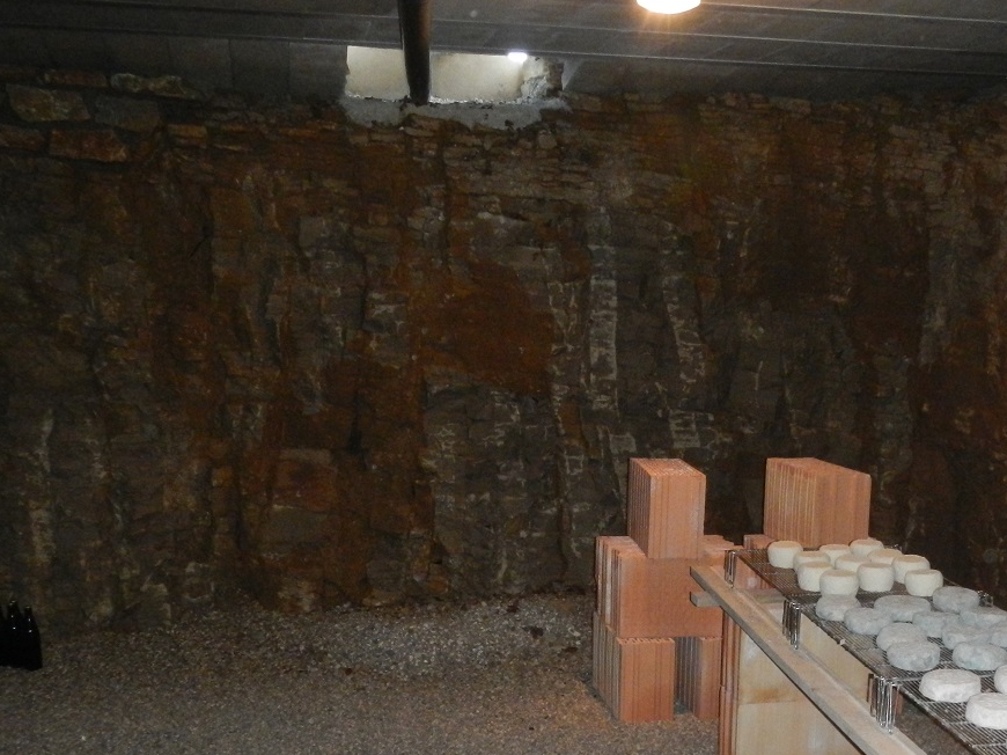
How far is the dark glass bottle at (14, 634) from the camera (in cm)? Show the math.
Edge pixels: (13, 601), (18, 667)
True size ≈ 27.5 cm
Apparent size = √((18 − 13)² + (667 − 601)²) = 66 px
Focal length ≈ 1290 px
Distance from the camera = focal length × true size ÷ apparent size = 1290 × 27.5 ÷ 66 = 537.5 cm
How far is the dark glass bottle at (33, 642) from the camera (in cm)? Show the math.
Edge pixels: (30, 606), (33, 670)
True size ≈ 26.8 cm
Apparent size = √((33 − 30)² + (670 − 606)²) = 64 px
Distance from the camera = focal length × true size ÷ apparent size = 1290 × 26.8 ÷ 64 = 540.2 cm
